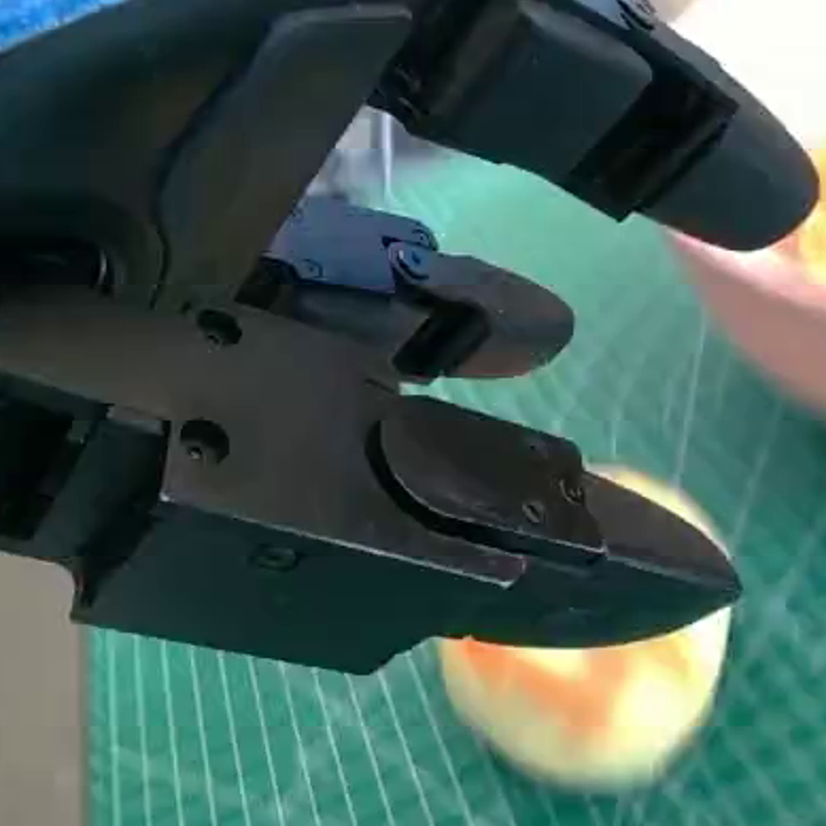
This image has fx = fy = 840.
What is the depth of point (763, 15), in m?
0.274
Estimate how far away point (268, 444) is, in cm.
6.8
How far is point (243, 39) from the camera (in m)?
0.060
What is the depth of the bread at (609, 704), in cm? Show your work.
Actual size ≈ 6.0 cm
Opposite edges: (463, 721), (714, 693)
Size in pixels = √((714 - 463)² + (721 - 693)²) = 253 px
Depth = focal length · actual size / size in pixels = 840 · 6.0 / 253 = 19.9 cm
